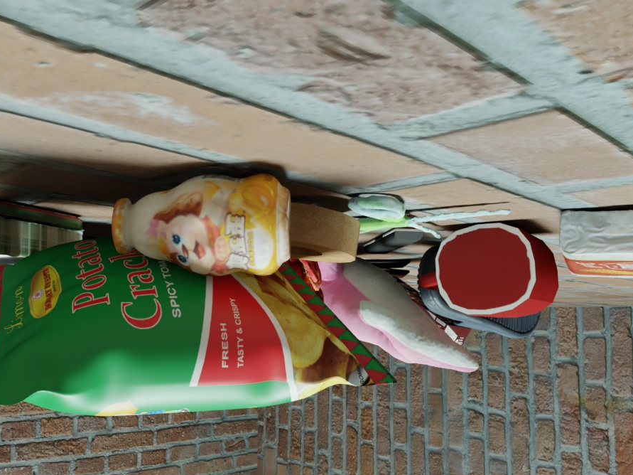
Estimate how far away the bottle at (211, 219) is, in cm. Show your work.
Edges: (111, 224), (289, 224)
Physical size across the view ≈ 11.0 cm
Size in the image = 289 - 111 = 178 px
Focal length ≈ 650 px
Distance from the camera = focal length * physical size / size in the image = 650 * 11.0 / 178 = 40.2 cm
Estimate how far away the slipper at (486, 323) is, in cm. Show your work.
Edges: (420, 259), (531, 332)
Physical size across the view ≈ 16.1 cm
Size in the image = sqrt((531 - 420)^2 + (332 - 259)^2) = 133 px
Distance from the camera = focal length * physical size / size in the image = 650 * 16.1 / 133 = 78.7 cm
